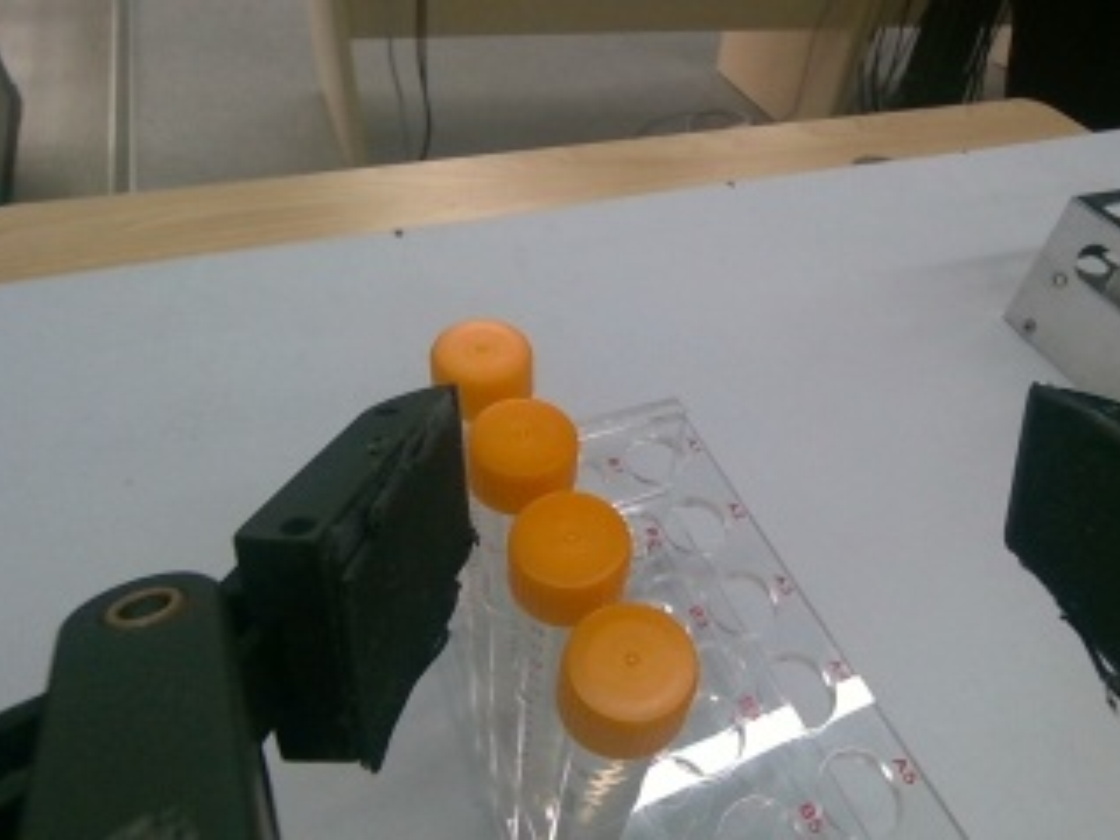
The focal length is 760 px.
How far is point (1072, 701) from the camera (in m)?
0.253
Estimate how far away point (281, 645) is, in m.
0.066
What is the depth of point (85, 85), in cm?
179.1
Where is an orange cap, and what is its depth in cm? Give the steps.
Location: (628, 670)
Endpoints: (601, 755), (651, 606)
Apparent size = √((651 − 601)² + (755 − 606)²) = 157 px
Real size ≈ 2.3 cm
Distance from the camera = focal length × real size ÷ apparent size = 760 × 2.3 ÷ 157 = 11.1 cm
